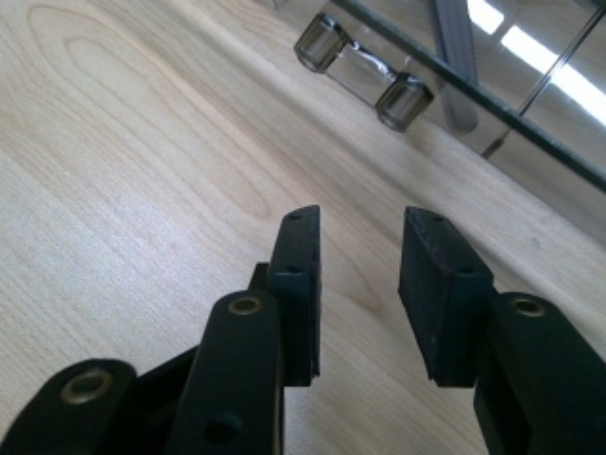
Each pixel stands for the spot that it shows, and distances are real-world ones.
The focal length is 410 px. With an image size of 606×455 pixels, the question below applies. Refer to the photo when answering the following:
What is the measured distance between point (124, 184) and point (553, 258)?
0.480ft

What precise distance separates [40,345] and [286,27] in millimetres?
139

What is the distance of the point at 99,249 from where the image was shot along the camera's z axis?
0.146 m

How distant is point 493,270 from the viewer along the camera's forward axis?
0.128 meters

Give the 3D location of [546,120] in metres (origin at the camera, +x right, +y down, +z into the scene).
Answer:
(0.082, -0.036, 0.132)

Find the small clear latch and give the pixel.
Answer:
(364, 74)

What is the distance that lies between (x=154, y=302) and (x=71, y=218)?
43 millimetres

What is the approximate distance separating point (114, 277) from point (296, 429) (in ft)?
0.258

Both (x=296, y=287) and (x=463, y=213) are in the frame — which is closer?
(x=296, y=287)

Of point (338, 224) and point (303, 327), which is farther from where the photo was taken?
point (338, 224)

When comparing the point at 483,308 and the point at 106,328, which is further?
the point at 106,328

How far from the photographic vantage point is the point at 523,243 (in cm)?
12.8

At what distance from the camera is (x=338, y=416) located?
128mm

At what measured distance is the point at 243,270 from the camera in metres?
0.139

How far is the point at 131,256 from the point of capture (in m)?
0.144

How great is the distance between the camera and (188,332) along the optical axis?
0.138 m

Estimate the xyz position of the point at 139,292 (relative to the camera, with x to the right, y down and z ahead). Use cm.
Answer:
(-5.5, 2.2, 14.2)

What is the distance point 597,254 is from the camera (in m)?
0.124
